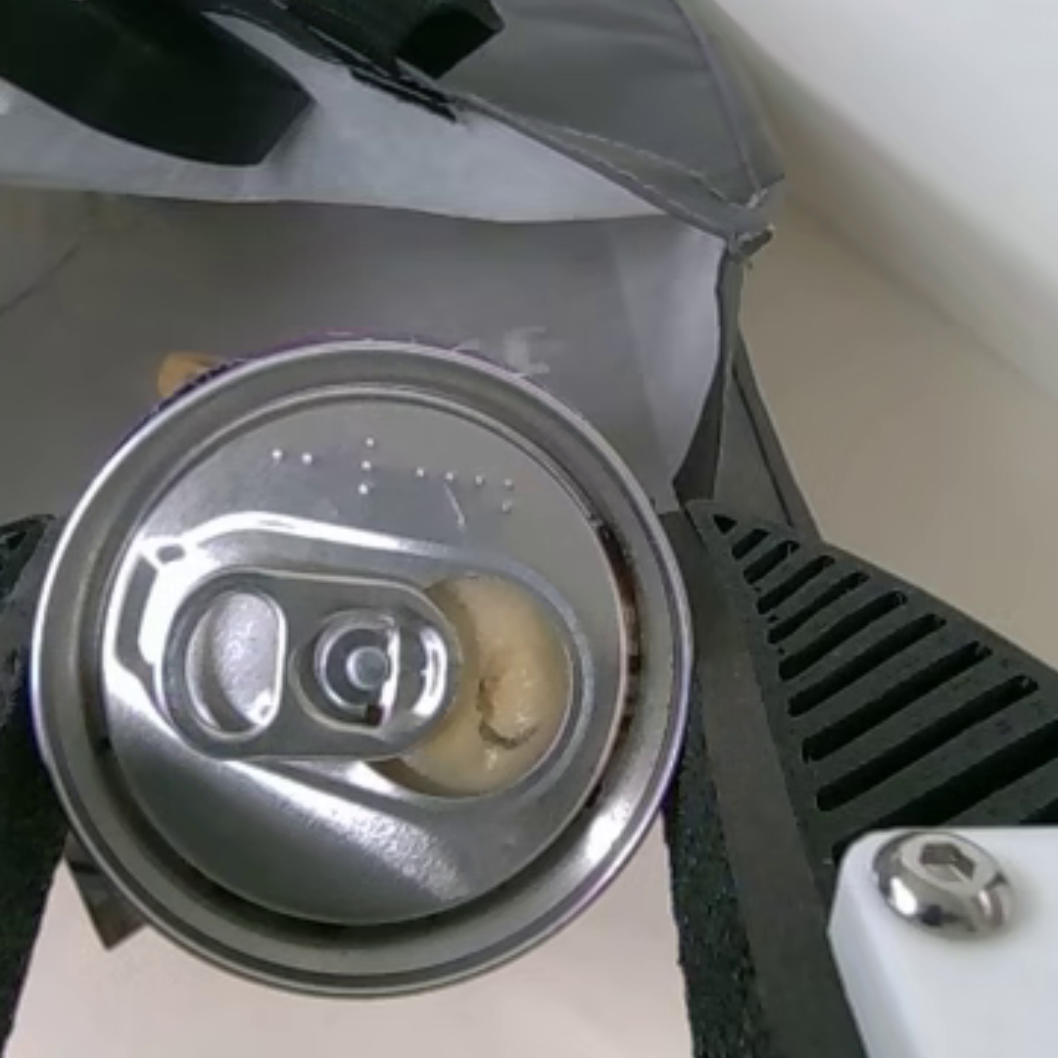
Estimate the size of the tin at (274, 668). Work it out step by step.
Real span ≈ 5.5 cm
Edge pixels: (33, 668), (689, 668)
Span in the image = 689 - 33 = 656 px
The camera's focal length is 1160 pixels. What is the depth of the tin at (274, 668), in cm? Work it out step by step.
Distance = focal length · real span / span in the image = 1160 · 5.5 / 656 = 9.7 cm
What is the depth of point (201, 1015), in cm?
39.9
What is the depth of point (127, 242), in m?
0.563
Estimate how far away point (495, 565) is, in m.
0.099
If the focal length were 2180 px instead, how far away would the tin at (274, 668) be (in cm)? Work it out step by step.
Distance = focal length · real span / span in the image = 2180 · 5.5 / 656 = 18.3 cm
